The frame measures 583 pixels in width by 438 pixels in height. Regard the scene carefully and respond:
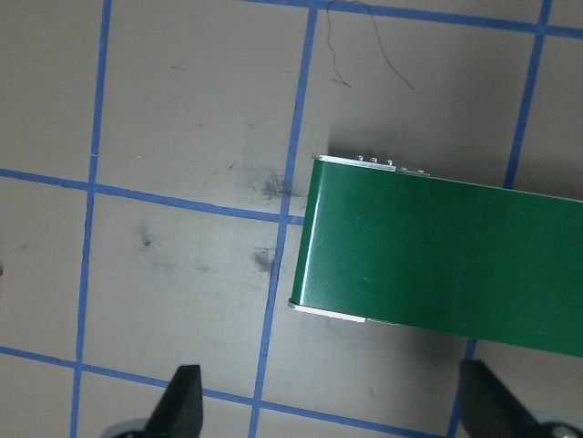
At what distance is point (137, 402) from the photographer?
1.811 ft

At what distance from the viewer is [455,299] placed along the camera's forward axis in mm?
417

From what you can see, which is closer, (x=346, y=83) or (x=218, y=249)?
(x=346, y=83)

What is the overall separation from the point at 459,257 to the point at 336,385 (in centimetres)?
22.7

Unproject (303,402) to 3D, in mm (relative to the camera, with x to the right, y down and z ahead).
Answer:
(9, 233, 526)

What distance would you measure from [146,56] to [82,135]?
0.125m

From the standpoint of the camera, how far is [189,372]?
0.136 meters

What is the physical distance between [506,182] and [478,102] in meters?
0.093

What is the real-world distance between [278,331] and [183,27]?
1.231 feet

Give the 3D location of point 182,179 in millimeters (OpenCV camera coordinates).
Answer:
(-137, -45, 506)

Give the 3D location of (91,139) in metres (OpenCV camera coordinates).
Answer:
(-0.250, -0.094, 0.513)

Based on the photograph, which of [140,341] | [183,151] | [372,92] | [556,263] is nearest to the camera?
[556,263]

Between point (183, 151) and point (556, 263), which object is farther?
point (183, 151)

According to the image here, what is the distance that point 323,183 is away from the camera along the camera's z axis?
0.417 meters

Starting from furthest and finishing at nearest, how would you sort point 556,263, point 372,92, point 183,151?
point 183,151 > point 372,92 > point 556,263

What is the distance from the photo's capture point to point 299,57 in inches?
18.65

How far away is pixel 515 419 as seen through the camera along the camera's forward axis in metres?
0.109

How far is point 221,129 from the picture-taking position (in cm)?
49.4

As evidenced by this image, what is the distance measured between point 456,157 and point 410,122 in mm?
64

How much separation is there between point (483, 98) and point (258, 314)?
35.8 cm

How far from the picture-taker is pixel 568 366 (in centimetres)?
48.3

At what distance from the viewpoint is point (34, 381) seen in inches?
22.26

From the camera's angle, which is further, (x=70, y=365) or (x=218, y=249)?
(x=70, y=365)
